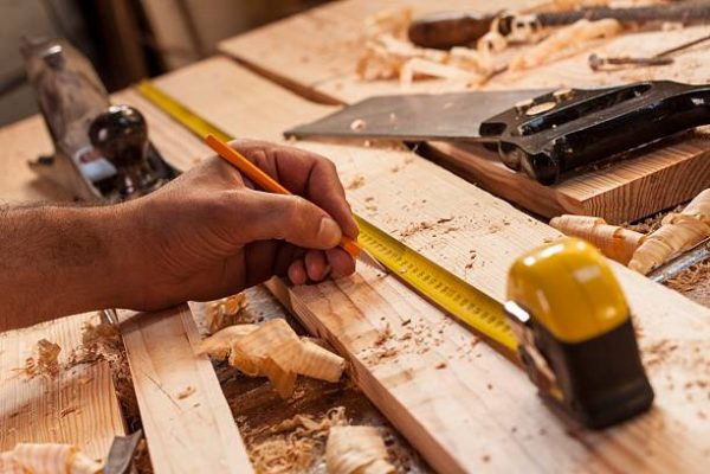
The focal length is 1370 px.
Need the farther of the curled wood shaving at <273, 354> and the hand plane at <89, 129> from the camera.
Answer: The hand plane
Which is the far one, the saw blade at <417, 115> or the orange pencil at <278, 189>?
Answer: The saw blade
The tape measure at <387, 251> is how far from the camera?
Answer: 83 centimetres
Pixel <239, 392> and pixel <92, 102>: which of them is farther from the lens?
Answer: Pixel <92, 102>
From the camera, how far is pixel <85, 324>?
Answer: 84 centimetres
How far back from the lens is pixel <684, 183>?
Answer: 83 centimetres
